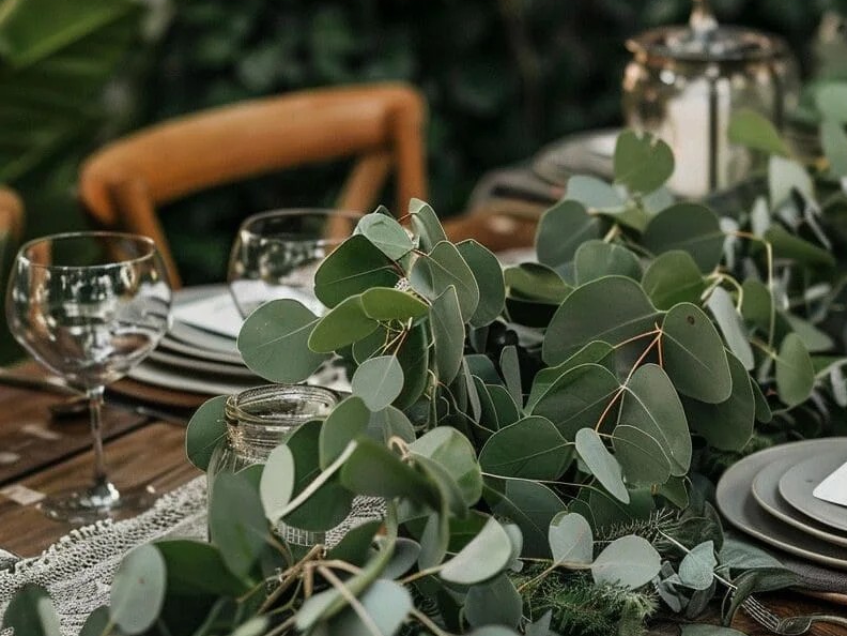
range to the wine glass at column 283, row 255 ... 1.84 m
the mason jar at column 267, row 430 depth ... 1.43 m
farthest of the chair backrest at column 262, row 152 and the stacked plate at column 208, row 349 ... the chair backrest
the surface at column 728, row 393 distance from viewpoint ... 1.49 m
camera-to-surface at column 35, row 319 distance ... 1.67 m
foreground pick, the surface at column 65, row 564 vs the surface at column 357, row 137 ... the surface at column 65, row 564
